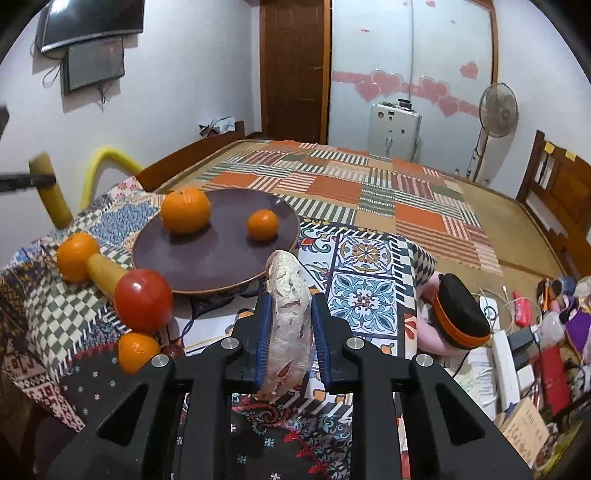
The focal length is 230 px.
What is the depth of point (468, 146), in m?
1.434
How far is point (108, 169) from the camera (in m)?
1.018
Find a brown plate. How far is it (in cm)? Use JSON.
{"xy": [216, 259], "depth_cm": 23.0}
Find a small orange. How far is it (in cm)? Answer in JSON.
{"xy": [263, 224], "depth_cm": 23.5}
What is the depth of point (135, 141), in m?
1.159
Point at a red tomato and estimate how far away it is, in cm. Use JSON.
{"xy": [142, 297], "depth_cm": 12.9}
